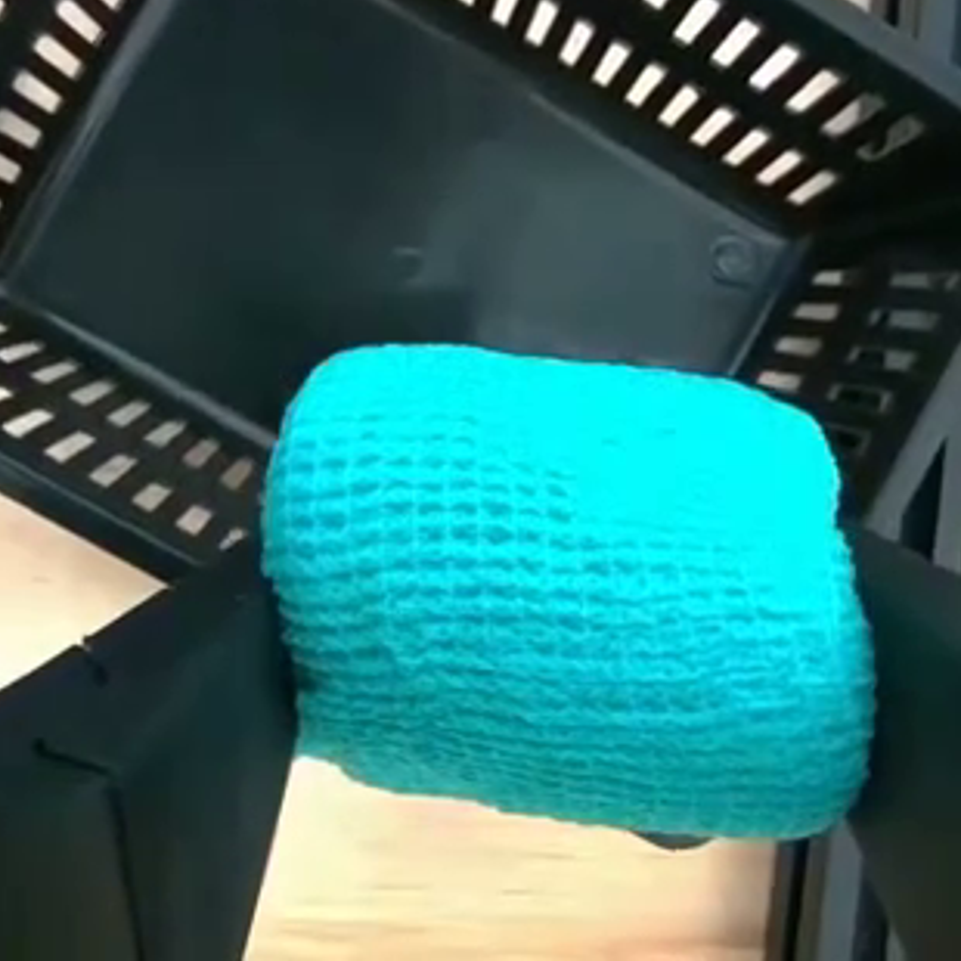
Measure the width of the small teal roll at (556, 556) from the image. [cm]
5.2 cm

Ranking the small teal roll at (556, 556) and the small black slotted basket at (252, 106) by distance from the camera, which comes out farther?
the small black slotted basket

